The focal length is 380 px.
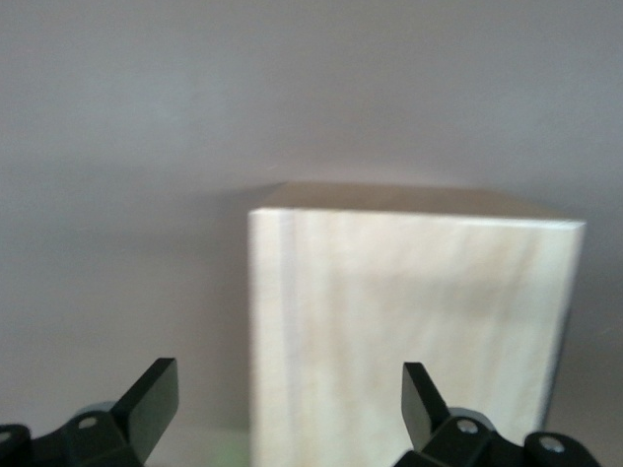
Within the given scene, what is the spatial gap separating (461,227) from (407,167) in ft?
0.716

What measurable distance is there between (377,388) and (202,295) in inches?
12.77

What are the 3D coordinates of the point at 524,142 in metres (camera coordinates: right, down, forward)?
(0.272, -0.116, 0.483)

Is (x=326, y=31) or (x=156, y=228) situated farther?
(x=156, y=228)

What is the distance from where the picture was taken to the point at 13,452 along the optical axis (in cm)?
9.3

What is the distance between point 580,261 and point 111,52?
0.685 m

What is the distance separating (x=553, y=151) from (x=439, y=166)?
0.144 metres

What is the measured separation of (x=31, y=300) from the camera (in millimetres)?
601

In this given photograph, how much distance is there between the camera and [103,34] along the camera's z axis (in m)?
0.498

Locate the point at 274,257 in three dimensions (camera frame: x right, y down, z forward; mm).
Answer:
(-31, 20, 320)

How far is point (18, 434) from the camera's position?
97 millimetres

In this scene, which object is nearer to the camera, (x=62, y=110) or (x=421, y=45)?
(x=421, y=45)

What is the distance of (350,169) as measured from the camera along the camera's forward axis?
0.510 meters

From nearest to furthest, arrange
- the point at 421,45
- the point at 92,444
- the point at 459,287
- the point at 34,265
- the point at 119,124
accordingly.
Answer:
the point at 92,444, the point at 459,287, the point at 421,45, the point at 119,124, the point at 34,265

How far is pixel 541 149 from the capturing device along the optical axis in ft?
1.584

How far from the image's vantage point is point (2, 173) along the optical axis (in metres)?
0.556

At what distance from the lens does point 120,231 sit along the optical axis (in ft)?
1.838
